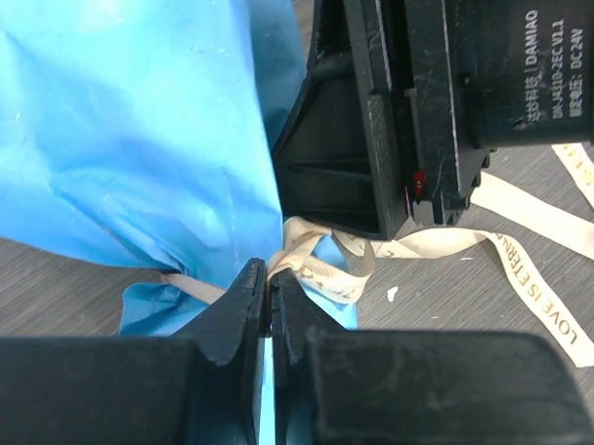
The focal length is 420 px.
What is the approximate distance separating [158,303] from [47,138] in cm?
9.7

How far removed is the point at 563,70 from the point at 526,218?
0.780ft

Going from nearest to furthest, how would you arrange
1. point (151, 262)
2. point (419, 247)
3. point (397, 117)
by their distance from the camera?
point (397, 117), point (151, 262), point (419, 247)

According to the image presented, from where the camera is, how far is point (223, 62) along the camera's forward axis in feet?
0.516

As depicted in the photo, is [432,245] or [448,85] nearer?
[448,85]

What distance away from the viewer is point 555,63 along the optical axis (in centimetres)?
11.5

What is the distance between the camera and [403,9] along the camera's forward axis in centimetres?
12.7

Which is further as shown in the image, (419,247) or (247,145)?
(419,247)

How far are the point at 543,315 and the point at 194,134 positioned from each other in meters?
0.299

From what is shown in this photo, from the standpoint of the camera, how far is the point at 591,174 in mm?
350

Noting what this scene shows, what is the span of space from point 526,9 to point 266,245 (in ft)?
0.379

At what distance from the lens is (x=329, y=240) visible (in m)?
0.185

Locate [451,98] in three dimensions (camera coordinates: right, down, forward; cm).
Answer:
(4.4, -3.5, 12.1)

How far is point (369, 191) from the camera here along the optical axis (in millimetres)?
166

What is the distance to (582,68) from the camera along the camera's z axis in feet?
0.368

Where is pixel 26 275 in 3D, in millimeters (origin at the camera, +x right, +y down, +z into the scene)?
(-145, 29, 217)

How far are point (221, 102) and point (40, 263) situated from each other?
143 mm

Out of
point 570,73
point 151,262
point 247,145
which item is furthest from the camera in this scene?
point 151,262

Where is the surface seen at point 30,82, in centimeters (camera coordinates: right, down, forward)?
(-9.7, -5.1, 14.7)

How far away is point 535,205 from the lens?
329mm

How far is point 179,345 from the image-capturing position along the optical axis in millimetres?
35

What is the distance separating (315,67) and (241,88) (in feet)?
0.104

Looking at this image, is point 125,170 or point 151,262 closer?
point 125,170
